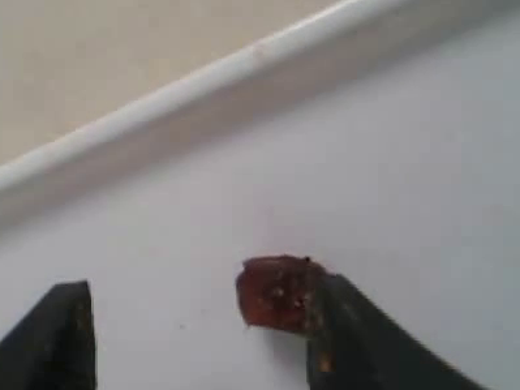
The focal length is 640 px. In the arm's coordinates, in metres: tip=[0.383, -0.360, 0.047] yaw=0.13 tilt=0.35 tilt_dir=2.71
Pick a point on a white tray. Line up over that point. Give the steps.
White tray: pixel (365, 141)
Spot straight below the gripper: (261, 231)
Error right in the image ≈ 0.027 m
Error up in the image ≈ 0.027 m
Image right, in the arm's axes = (cos(yaw), sin(yaw)) = (cos(0.13), sin(0.13)) = (0.992, 0.130)
Image up, in the arm's axes = (-sin(yaw), cos(yaw)) = (-0.130, 0.992)
Move = error right × image right + error up × image up = 0.027 × (0.992, 0.130) + 0.027 × (-0.130, 0.992) = (0.023, 0.030) m
New position = tip + move = (0.383, -0.360) + (0.023, 0.030) = (0.406, -0.330) m
Distance to move = √(0.023² + 0.030²) = 0.038 m
Already lined up (within 0.02 m)? 0.038 ≥ 0.02, so no
